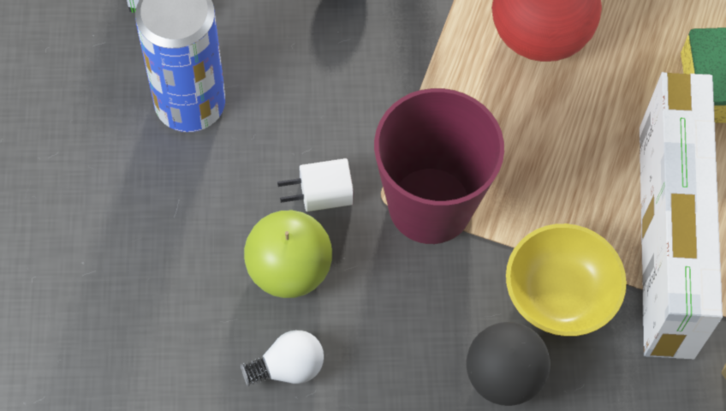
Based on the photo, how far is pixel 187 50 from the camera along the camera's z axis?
3.464 feet

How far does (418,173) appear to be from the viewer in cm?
115.3

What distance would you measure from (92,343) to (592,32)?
16.79 inches

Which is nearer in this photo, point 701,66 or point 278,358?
point 278,358

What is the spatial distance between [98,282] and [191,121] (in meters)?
0.135

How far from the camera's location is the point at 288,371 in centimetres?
106.6

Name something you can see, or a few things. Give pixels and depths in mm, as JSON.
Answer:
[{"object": "cup", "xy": [437, 162], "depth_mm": 1147}, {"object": "ball", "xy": [508, 363], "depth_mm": 1043}]

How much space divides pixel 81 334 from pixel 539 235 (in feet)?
1.080

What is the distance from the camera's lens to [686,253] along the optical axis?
1041 mm

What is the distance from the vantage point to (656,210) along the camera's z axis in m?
1.089

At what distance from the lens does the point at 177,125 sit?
1156 millimetres

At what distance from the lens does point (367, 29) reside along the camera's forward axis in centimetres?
120.7

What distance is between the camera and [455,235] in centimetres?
113.3

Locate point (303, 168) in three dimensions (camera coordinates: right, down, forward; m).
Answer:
(-0.043, -0.027, 1.130)

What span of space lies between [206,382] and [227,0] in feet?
1.006

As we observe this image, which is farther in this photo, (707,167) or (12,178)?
(12,178)

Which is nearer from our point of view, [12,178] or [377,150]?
[377,150]

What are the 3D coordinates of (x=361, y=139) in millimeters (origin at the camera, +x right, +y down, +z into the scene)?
(-1, -49, 1169)
